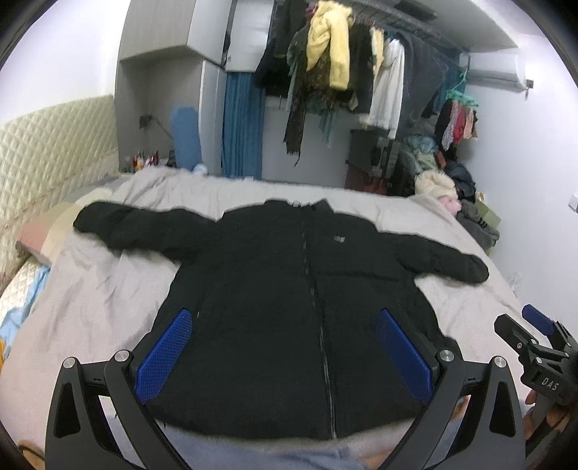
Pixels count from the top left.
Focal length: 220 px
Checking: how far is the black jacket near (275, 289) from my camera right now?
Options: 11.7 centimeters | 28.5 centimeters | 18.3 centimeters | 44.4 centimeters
44.4 centimeters

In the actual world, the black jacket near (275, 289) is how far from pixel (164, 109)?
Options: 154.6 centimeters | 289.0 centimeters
154.6 centimeters

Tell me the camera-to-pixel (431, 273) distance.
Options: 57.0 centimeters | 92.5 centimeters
57.0 centimeters

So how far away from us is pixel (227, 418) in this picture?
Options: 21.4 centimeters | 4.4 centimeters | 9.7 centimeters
21.4 centimeters

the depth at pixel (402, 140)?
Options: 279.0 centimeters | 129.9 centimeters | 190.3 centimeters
190.3 centimeters

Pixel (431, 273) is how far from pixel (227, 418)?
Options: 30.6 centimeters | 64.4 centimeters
64.4 centimeters

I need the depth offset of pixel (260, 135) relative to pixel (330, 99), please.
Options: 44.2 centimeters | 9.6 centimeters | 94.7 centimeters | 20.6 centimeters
94.7 centimeters

